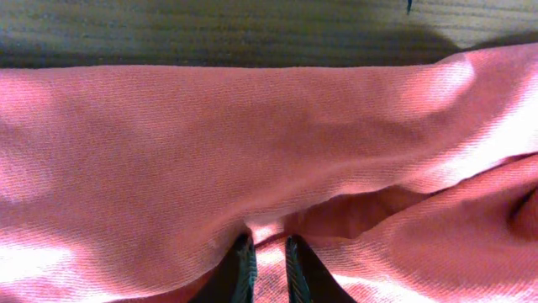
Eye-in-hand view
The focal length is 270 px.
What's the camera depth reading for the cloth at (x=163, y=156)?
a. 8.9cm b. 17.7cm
a
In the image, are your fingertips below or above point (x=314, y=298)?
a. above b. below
a
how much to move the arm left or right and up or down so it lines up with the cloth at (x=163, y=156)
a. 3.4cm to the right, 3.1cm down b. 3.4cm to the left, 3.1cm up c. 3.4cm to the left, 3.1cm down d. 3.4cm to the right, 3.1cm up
b
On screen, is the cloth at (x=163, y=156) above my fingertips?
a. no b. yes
b
